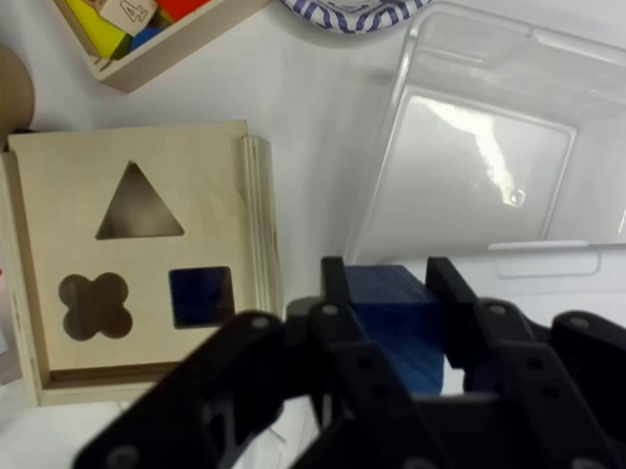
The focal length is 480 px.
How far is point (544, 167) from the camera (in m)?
0.393
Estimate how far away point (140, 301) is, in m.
0.269
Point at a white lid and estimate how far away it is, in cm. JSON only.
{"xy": [606, 287], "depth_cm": 26.3}
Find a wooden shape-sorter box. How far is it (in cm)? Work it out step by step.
Pixel: (137, 139)
Edges: (4, 273), (277, 251)
Size in the image = sqrt((277 - 4)**2 + (273 - 251)**2) = 274 px
Physical size ~ 14.5 cm
Distance from the camera = focal length * physical size / size in the image = 480 * 14.5 / 274 = 25.4 cm
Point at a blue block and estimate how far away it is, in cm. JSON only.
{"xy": [397, 325], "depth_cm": 14.6}
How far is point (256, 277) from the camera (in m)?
0.262
